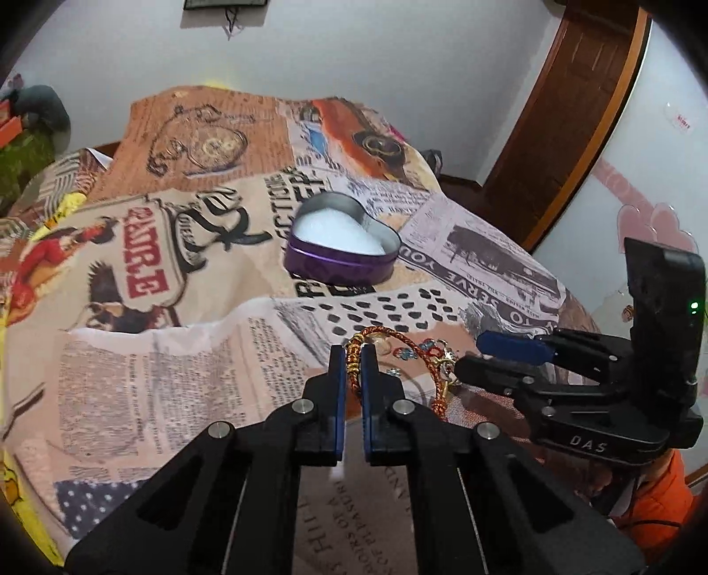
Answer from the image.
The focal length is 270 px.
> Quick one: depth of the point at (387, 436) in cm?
About 7.1 cm from the camera.
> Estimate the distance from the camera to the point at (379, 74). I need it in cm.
Roughly 118.3 cm from the viewpoint.
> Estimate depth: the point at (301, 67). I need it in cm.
Somewhere near 103.7 cm.
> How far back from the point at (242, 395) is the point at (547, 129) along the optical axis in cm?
Depth difference is 119.8 cm.
